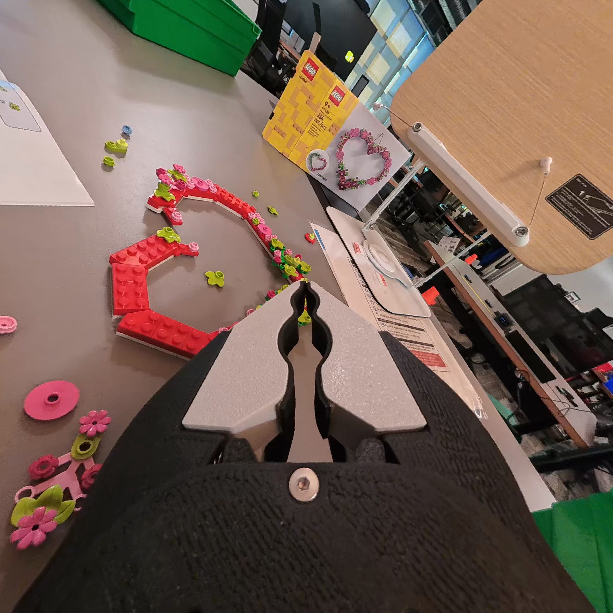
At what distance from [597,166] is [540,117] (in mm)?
86

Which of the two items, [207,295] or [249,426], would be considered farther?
[207,295]

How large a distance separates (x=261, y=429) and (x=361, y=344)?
0.043 m

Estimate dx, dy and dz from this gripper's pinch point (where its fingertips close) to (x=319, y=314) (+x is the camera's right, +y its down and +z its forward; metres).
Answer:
(0.006, 0.017, -0.048)

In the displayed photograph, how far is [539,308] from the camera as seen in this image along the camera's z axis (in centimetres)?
211.4

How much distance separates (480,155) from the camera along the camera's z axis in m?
0.334

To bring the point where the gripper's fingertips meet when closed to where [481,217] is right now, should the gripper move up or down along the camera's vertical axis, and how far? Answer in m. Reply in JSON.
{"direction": "up", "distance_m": 0.103}

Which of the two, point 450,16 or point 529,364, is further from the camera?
point 450,16

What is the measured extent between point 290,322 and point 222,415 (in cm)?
4.4

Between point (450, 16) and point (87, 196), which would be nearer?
point (87, 196)

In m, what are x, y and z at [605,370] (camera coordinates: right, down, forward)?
(3.095, 0.660, 2.665)

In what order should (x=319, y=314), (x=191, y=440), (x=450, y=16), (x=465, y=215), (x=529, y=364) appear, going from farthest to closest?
(x=450, y=16) → (x=465, y=215) → (x=529, y=364) → (x=319, y=314) → (x=191, y=440)

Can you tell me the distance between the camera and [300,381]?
0.193 m

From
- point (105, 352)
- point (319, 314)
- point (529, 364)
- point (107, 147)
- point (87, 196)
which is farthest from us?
point (529, 364)

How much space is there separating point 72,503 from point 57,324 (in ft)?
0.259

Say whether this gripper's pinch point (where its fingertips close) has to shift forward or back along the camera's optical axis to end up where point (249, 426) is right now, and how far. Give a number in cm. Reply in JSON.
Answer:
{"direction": "back", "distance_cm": 8.8}

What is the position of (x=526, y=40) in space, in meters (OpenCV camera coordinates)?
(0.268, -0.323, 0.313)

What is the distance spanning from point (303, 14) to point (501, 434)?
21.401 ft

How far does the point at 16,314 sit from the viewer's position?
11.7 cm

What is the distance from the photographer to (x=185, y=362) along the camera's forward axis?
0.151 meters

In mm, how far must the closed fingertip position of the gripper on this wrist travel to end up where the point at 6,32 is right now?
348

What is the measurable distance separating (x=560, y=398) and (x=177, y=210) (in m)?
1.704

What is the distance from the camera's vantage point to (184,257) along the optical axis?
0.640 ft

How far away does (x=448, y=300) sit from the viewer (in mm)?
1601

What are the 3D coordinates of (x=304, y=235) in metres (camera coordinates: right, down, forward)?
(-0.003, -0.093, 0.337)

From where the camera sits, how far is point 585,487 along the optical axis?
259.1cm

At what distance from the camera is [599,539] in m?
0.156
